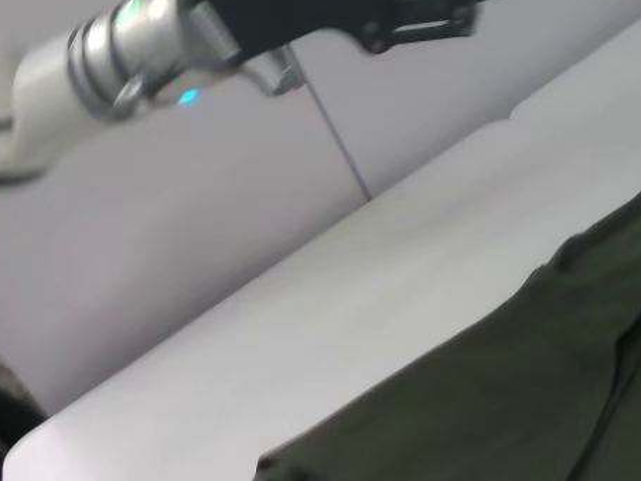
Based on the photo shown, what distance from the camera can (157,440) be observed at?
66.2 centimetres

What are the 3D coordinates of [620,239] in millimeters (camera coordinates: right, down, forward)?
(196, 0, 567)

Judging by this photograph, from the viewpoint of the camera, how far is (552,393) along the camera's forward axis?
0.472m

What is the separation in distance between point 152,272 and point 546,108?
1.351ft

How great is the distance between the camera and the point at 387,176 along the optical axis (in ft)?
2.898

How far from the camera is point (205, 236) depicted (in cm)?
84.2

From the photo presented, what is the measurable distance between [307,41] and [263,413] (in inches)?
14.87

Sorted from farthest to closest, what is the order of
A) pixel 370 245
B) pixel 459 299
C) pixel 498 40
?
pixel 498 40, pixel 370 245, pixel 459 299

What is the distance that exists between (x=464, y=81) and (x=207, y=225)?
0.301 m

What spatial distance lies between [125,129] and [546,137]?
38.2 cm

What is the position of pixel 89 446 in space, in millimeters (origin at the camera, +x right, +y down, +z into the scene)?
(-192, 171, 711)

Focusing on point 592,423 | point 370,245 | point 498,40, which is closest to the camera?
point 592,423

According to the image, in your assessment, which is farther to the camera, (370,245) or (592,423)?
(370,245)

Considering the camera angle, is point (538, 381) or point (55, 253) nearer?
point (538, 381)

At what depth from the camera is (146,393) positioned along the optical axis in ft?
2.434

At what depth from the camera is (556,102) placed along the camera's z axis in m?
0.825

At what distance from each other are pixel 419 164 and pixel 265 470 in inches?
17.31

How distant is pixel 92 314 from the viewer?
829 millimetres

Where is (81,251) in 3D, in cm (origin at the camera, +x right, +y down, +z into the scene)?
(-22.6, 1.0, 80.9)

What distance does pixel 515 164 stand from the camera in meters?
0.753

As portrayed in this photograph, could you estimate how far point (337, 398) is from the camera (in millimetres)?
582

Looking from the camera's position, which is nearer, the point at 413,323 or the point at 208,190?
the point at 413,323

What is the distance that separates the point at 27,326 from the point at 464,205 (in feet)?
1.391
